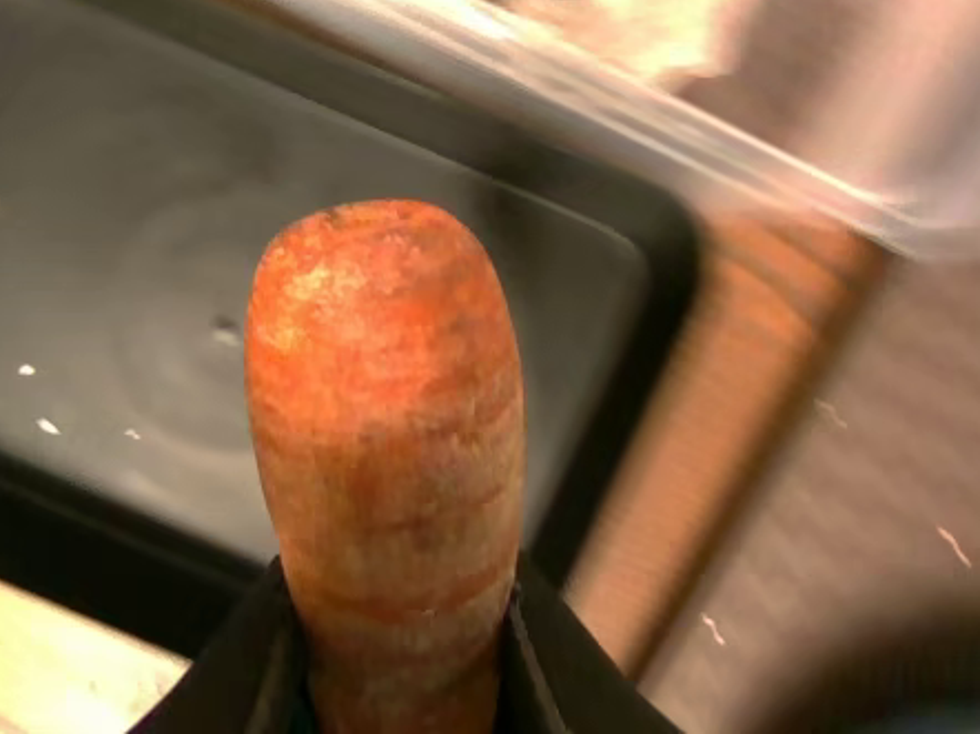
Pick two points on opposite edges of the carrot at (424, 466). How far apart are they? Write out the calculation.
Physical size ~ 2.6 cm
Endpoints: (259, 474), (521, 462)
Size in the image = sqrt((521 - 259)**2 + (474 - 462)**2) = 262 px
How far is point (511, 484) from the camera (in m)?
0.073
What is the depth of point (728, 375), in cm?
24.9
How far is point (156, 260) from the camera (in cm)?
25.0
